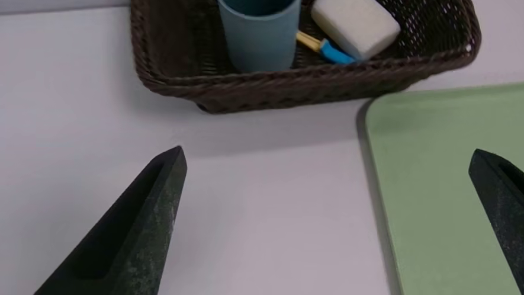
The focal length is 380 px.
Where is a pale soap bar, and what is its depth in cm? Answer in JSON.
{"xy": [350, 15], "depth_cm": 41.5}
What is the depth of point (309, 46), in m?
0.429
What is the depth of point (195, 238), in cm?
35.6
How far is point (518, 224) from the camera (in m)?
0.098
